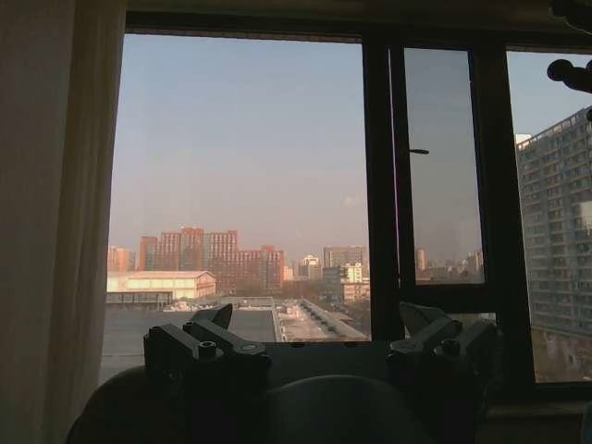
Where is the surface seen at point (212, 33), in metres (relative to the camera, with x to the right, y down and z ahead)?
(-0.309, -0.699, 1.311)

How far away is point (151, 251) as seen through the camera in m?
1.200

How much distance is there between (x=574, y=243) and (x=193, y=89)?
147.0 cm

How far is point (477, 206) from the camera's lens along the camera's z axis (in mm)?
1318

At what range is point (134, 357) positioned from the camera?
3.794 ft

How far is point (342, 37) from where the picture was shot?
4.419 ft

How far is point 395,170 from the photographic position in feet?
4.258

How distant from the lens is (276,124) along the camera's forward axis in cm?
129.0

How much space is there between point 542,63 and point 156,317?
5.506 ft

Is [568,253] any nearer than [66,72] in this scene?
No

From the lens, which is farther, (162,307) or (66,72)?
(162,307)

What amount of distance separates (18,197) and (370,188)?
98.7 cm

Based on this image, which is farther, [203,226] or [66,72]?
[203,226]

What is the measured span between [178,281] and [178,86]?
67.6 centimetres

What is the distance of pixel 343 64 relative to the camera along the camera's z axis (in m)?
1.339

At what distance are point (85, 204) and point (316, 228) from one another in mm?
711

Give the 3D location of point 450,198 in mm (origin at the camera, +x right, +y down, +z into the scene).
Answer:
(547, -105, 1312)

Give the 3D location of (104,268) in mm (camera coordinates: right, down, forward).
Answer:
(-568, 120, 1074)

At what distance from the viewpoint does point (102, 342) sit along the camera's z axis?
1.064 meters

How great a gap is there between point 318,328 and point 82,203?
2.677ft

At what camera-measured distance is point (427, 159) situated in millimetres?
1319
